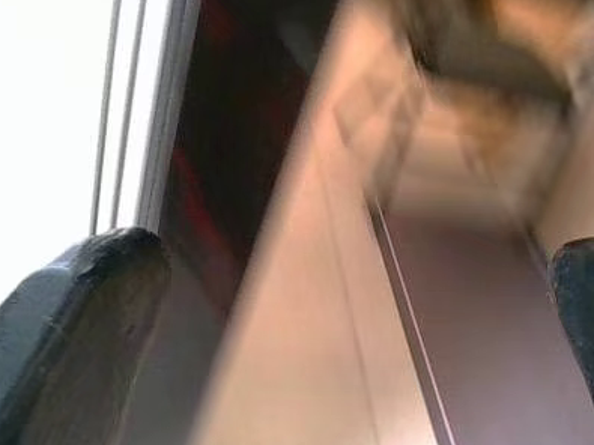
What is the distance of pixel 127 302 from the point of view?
81 mm

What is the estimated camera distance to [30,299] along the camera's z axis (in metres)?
0.071

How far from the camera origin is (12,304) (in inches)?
2.84

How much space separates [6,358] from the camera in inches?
2.44

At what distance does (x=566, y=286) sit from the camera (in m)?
0.096
